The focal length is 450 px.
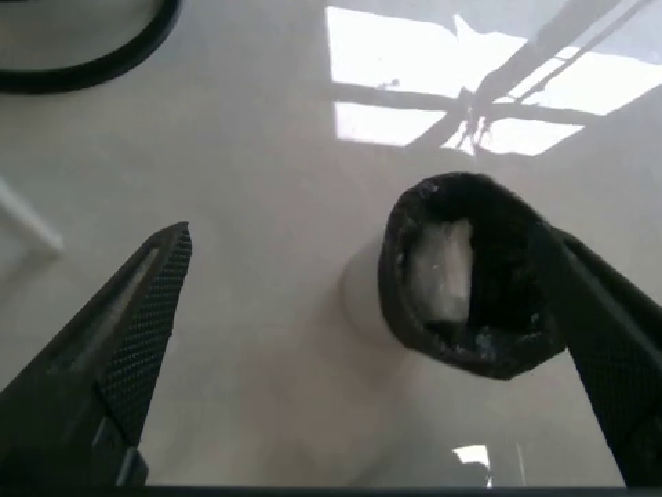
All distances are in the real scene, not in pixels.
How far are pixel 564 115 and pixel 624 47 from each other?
11.58 inches

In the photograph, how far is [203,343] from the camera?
705mm

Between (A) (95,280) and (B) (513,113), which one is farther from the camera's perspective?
(B) (513,113)

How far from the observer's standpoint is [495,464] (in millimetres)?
803

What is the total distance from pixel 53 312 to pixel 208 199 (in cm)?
29.0

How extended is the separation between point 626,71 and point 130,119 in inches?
44.49

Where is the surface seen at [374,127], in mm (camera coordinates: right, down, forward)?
(83, -232, 865)

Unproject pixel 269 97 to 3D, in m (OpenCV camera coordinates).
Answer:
(-0.113, -0.277, 0.821)

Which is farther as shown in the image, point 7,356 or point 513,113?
point 513,113

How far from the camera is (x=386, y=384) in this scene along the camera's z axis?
77.5 centimetres

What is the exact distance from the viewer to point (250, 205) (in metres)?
0.773

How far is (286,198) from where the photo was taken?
0.792m

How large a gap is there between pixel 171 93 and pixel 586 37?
96.4 centimetres

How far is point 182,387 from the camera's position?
2.241ft

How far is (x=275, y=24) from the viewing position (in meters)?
0.851

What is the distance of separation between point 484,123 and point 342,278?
456 millimetres

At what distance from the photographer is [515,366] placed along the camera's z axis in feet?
1.816

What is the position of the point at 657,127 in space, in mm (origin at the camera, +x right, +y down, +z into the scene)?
(787, -292, 1083)

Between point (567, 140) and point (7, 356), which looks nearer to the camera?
point (7, 356)

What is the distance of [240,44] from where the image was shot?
82.4 cm

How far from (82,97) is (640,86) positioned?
4.029 ft
